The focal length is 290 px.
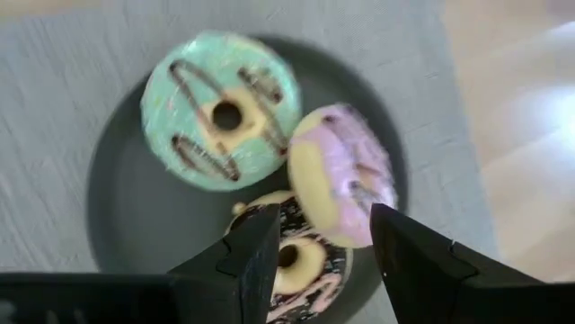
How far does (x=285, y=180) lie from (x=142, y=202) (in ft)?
0.282

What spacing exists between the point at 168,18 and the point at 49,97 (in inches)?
3.11

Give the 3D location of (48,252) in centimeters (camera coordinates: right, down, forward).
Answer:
(-13.5, 4.9, 16.0)

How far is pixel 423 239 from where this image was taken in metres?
0.072

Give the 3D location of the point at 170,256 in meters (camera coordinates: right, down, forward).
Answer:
(-0.072, 0.054, 0.173)

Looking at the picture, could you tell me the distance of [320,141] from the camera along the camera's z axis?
0.142 metres

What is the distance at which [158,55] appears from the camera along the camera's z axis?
0.564 ft

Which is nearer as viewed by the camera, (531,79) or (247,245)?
(247,245)

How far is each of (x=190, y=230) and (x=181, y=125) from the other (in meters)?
0.070

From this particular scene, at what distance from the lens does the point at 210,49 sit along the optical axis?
0.452 ft

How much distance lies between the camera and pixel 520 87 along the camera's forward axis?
0.855 feet

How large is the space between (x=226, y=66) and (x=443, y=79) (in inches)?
7.17

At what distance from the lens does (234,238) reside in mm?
75

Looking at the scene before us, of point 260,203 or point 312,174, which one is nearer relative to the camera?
point 312,174

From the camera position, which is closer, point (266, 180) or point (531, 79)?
point (266, 180)

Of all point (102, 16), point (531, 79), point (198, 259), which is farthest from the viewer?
point (531, 79)

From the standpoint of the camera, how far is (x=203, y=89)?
0.139 metres

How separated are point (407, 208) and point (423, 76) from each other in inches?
4.13

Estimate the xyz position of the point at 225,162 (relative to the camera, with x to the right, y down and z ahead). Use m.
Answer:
(-0.034, -0.001, 0.154)

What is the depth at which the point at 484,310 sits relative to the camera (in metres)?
0.048

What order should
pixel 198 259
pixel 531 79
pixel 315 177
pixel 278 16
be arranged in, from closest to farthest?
1. pixel 198 259
2. pixel 315 177
3. pixel 278 16
4. pixel 531 79

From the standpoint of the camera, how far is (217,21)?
18.1 centimetres

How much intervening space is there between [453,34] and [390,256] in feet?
0.743
